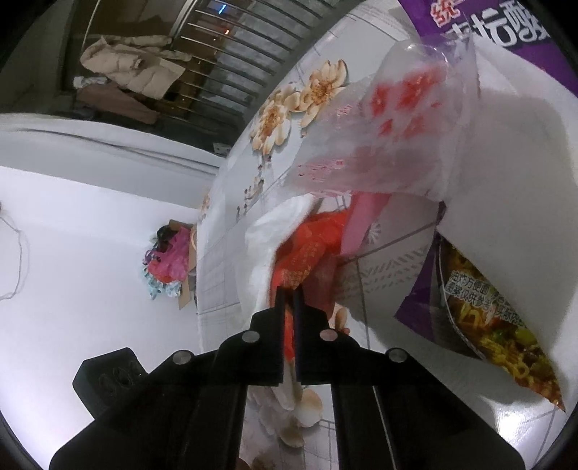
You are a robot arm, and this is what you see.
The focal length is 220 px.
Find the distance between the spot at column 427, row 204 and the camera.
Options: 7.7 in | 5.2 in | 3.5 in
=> 3.5 in
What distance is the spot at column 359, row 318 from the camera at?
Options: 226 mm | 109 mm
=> 109 mm
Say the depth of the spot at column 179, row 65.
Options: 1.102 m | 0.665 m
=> 1.102 m
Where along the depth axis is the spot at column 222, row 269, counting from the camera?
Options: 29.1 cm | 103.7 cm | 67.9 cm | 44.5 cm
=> 29.1 cm
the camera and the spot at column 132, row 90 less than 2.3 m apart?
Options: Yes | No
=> Yes
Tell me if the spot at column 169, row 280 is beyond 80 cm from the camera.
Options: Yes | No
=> Yes
